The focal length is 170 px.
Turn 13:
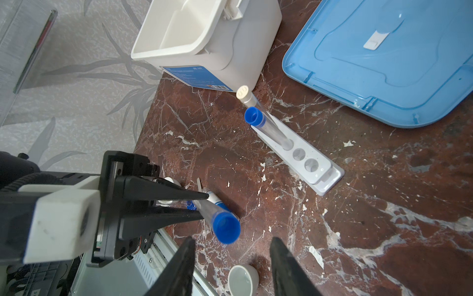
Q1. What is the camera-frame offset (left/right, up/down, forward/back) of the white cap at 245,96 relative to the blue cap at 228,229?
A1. 1 inch right / 4 inches up / 3 inches forward

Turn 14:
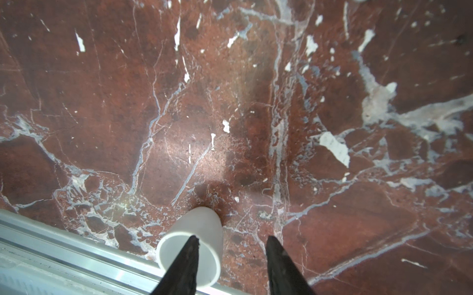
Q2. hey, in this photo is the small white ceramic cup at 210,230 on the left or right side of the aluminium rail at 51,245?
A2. right

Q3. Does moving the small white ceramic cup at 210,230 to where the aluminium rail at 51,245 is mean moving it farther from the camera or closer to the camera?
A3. farther

